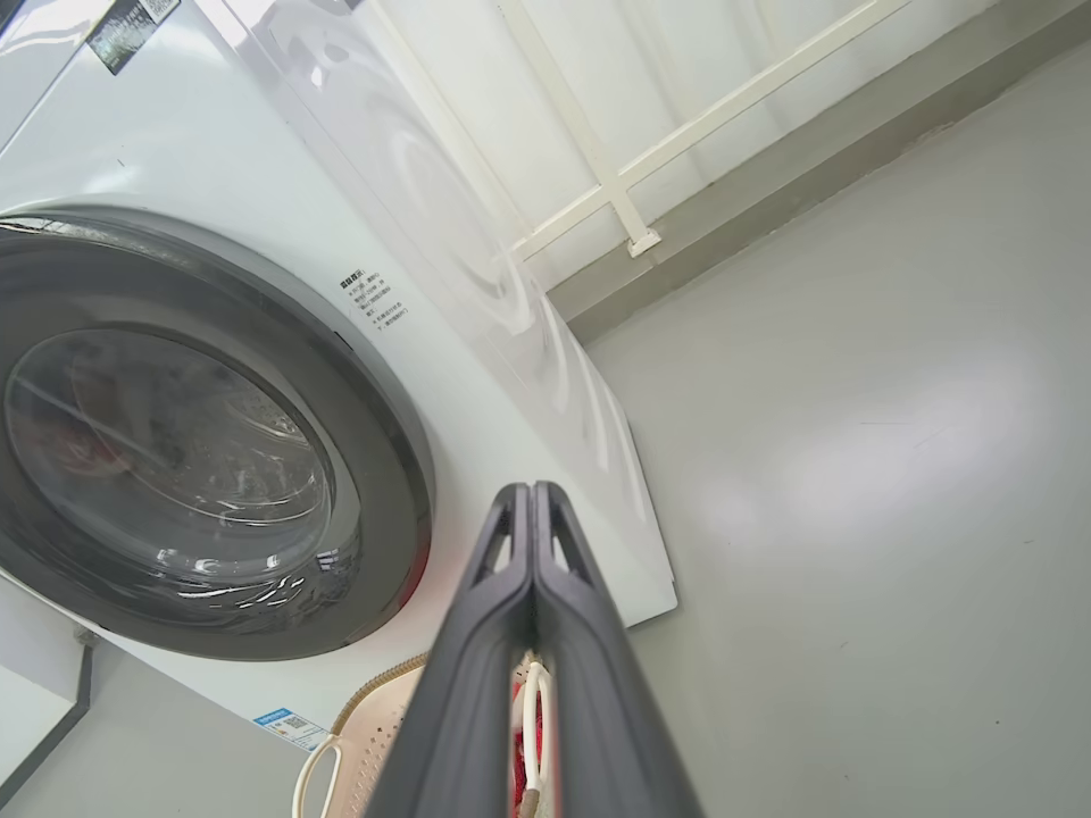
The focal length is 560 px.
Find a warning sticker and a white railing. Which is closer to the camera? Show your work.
Warning sticker: pixel (282, 723), depth ≈ 72.5 cm
White railing: pixel (616, 177), depth ≈ 111.9 cm
Compare the depths: 72.5 < 111.9
Answer: warning sticker
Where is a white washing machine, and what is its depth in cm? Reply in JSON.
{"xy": [191, 361], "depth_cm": 45.5}
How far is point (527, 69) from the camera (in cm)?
105.0
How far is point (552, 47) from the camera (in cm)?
105.0
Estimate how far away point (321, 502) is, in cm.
55.5
